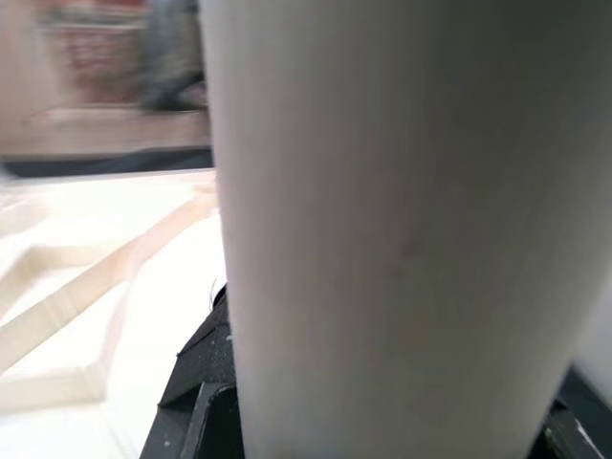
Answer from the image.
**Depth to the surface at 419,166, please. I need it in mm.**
40 mm

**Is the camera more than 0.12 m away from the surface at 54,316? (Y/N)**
Y

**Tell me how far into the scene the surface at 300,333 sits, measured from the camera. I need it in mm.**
52 mm

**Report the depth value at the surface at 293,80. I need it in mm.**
39 mm

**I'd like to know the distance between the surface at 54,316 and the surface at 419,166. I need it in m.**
0.323 m

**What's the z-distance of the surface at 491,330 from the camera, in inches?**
2.0 in

